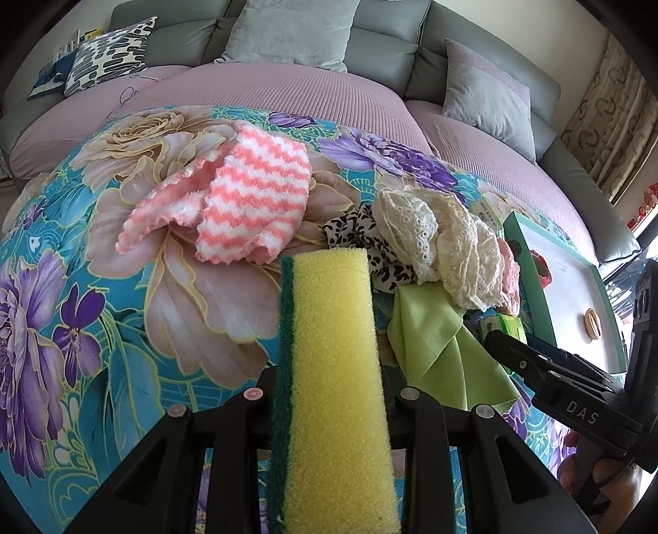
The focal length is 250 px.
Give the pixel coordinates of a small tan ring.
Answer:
(592, 324)

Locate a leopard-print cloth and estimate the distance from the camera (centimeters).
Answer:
(370, 238), 15.9 centimeters

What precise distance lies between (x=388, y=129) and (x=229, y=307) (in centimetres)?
40.9

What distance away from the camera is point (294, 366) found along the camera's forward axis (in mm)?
72

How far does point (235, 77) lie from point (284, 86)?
0.448 feet

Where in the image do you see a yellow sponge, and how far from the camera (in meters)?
[333, 362], 0.072 meters

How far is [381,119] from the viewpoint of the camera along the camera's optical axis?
15.79 inches

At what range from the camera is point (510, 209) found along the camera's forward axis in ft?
1.080

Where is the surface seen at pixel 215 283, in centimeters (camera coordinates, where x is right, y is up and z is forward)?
(-7.7, -0.1, 16.2)

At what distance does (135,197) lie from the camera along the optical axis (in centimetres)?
17.3

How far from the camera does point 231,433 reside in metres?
0.061

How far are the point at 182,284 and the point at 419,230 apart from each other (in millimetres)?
158

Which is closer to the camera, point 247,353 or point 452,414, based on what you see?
point 452,414

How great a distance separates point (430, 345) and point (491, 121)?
32.46 inches

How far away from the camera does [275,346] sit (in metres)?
0.151

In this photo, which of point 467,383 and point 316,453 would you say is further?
point 467,383

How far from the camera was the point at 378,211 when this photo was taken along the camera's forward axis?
0.497ft

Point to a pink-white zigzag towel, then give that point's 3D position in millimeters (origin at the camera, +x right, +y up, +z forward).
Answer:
[246,205], at (-60, 57, 173)

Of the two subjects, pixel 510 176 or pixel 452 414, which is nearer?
pixel 452 414

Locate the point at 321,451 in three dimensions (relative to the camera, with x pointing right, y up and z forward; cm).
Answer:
(-0.2, -4.3, 5.5)

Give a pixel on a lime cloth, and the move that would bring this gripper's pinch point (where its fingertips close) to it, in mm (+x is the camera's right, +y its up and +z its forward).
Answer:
[440,345], offset (66, -2, 3)

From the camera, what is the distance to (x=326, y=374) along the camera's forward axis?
69mm
